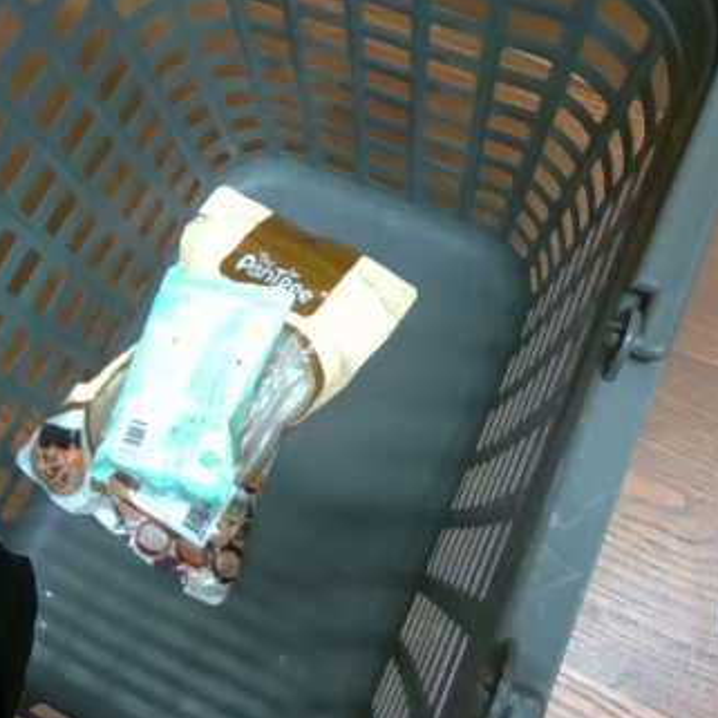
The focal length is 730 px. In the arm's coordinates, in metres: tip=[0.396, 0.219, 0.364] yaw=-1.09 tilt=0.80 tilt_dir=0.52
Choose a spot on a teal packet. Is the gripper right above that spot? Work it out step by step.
Teal packet: pixel (218, 316)
Spot straight below the gripper: (395, 586)
Offset right in the image ≈ -0.100 m
Offset up in the image ≈ 0.146 m
Image right, in the arm's axes = (cos(yaw), sin(yaw)) = (cos(-1.09), sin(-1.09)) = (0.462, -0.887)
Image up, in the arm's axes = (-sin(yaw), cos(yaw)) = (0.887, 0.462)
Move = offset right · image right + offset up · image up = -0.100 · (0.462, -0.887) + 0.146 · (0.887, 0.462) = (0.083, 0.156) m
Target = tip + move = (0.396, 0.219) + (0.083, 0.156) = (0.479, 0.375) m
Length of the move = √(0.083² + 0.156²) = 0.177 m
Lined up (within 0.02 m)? 0.177 ≥ 0.02, so no
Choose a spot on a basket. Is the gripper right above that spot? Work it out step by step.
Basket: pixel (470, 88)
Spot straight below the gripper: (395, 586)
Offset right in the image ≈ 0.040 m
Offset up in the image ≈ 0.233 m
Image right, in the arm's axes = (cos(yaw), sin(yaw)) = (cos(-1.09), sin(-1.09)) = (0.462, -0.887)
Image up, in the arm's axes = (-sin(yaw), cos(yaw)) = (0.887, 0.462)
Move = offset right · image right + offset up · image up = 0.040 · (0.462, -0.887) + 0.233 · (0.887, 0.462) = (0.225, 0.072) m
Target = tip + move = (0.396, 0.219) + (0.225, 0.072) = (0.621, 0.291) m
Length of the move = √(0.225² + 0.072²) = 0.236 m
Lined up (within 0.02 m)? 0.236 ≥ 0.02, so no
